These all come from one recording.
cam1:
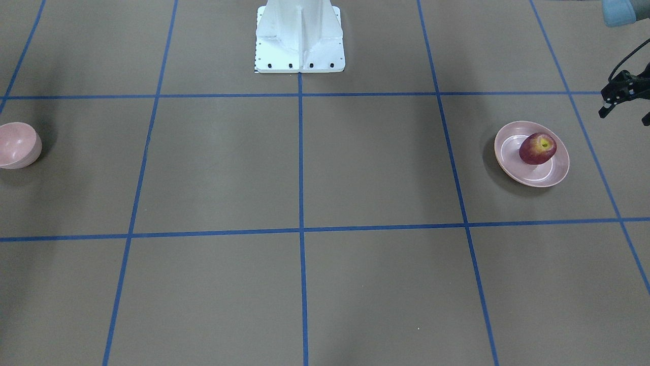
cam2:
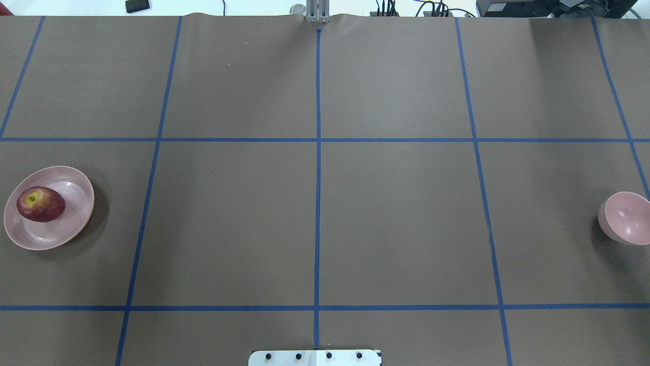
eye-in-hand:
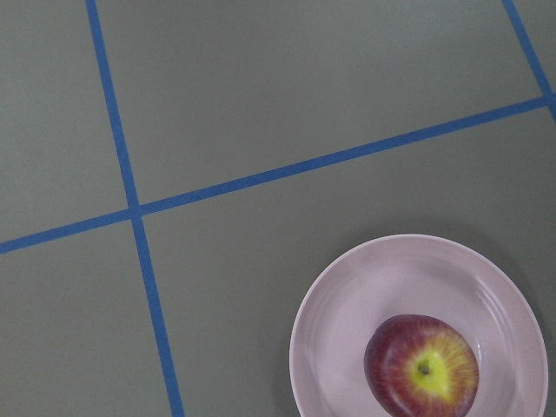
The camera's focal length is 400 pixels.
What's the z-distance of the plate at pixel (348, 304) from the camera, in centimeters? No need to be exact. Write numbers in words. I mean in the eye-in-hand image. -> Thirty-five centimetres
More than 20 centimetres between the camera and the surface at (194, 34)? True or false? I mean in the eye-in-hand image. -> True
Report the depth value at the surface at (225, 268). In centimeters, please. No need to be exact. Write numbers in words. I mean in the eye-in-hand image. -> Thirty-six centimetres
